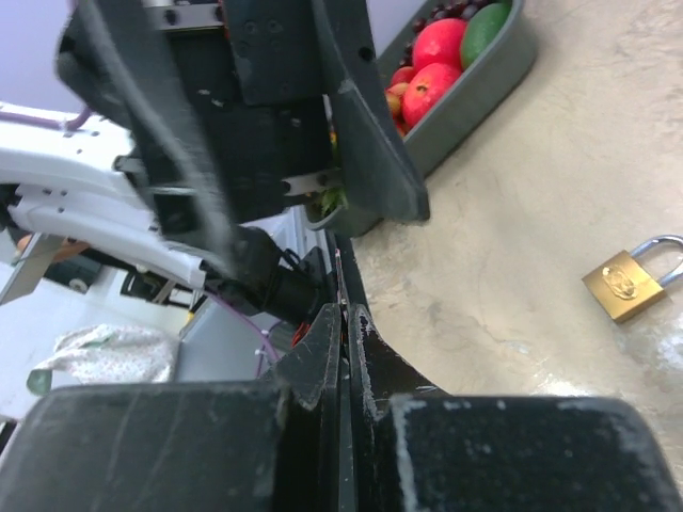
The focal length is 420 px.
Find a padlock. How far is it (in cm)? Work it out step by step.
Pixel: (620, 283)
Edge pixels: (627, 252), (659, 299)
Apparent span = sqrt((659 - 627)^2 + (299 - 252)^2) = 57 px
Physical span ≈ 3.3 cm
Distance = focal length * physical span / apparent span = 420 * 3.3 / 57 = 24.3 cm
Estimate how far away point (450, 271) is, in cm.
38.8
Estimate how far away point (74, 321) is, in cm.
266.9
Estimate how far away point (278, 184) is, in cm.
19.8
